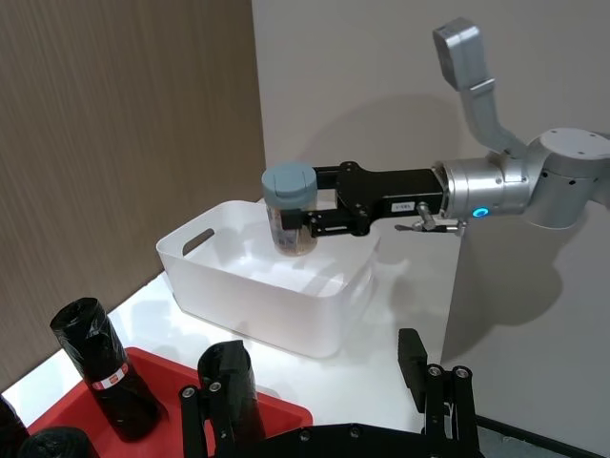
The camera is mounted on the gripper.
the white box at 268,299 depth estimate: 466 mm
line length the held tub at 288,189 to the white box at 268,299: 191 mm
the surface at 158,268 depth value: 680 mm
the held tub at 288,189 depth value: 323 mm
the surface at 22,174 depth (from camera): 447 mm
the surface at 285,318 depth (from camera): 470 mm
